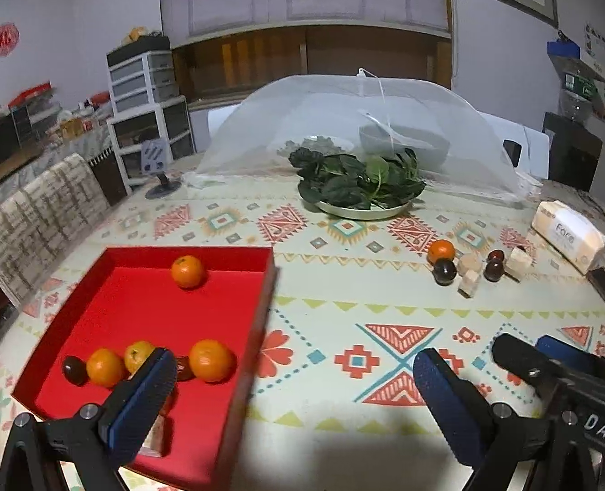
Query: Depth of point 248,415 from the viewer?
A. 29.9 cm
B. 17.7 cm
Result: B.
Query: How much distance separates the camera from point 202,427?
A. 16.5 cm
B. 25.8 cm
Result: A.
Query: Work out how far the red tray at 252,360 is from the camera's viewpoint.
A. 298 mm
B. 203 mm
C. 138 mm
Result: B.
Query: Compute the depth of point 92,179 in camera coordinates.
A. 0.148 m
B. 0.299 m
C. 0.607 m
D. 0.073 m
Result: C.
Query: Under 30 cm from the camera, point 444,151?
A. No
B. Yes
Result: A.
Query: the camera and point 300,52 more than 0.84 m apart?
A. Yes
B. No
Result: A.
